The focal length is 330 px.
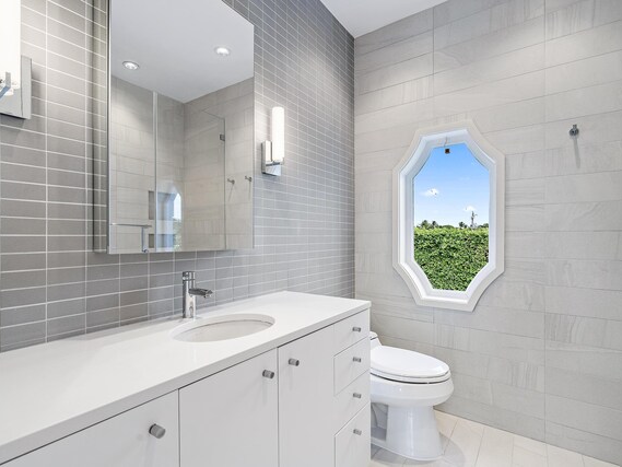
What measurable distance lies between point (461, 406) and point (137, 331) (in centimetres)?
207

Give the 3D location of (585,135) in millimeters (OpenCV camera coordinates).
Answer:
(1497, -536, 1798)

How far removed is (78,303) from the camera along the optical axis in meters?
1.07

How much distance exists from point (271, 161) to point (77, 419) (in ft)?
4.57

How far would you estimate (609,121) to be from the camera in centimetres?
174

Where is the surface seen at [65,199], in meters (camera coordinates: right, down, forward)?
(-0.77, -0.11, 1.04)

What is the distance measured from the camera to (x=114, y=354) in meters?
0.91

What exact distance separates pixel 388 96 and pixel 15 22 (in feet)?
7.00

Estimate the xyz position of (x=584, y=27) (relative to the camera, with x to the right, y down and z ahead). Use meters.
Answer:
(1.51, -1.13, 1.82)

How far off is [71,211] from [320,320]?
0.92m

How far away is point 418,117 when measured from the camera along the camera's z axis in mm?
2338

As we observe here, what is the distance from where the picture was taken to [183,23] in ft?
4.55

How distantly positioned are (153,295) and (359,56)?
2339 mm

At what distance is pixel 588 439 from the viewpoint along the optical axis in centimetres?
180

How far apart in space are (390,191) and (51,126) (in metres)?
2.00

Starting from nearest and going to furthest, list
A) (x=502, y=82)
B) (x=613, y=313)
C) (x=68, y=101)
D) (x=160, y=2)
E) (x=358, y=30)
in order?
(x=68, y=101), (x=160, y=2), (x=613, y=313), (x=502, y=82), (x=358, y=30)

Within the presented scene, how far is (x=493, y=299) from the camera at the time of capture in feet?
6.81

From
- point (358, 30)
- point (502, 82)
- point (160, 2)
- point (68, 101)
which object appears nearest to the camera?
point (68, 101)

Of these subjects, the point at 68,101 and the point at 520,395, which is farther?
the point at 520,395

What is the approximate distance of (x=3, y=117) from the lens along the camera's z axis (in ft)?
3.04

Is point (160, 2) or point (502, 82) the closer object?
point (160, 2)

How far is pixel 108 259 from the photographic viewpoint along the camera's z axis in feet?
3.75

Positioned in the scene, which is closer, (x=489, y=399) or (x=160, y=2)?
(x=160, y=2)
